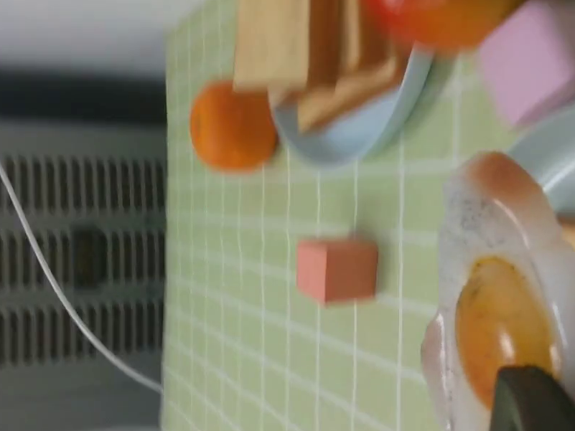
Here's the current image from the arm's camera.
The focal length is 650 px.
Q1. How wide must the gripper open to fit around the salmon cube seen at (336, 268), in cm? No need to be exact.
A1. Approximately 5 cm.

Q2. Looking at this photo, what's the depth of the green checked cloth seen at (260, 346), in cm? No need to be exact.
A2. The camera is 54 cm from the green checked cloth seen at (260, 346).

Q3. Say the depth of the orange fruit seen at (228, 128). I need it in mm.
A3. Its depth is about 474 mm.

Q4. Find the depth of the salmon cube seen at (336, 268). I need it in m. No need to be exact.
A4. I'd say 0.37 m.

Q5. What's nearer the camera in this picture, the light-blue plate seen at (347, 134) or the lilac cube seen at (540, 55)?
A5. I'd say the lilac cube.

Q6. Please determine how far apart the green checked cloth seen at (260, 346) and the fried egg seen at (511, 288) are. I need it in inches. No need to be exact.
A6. It's about 17 in.

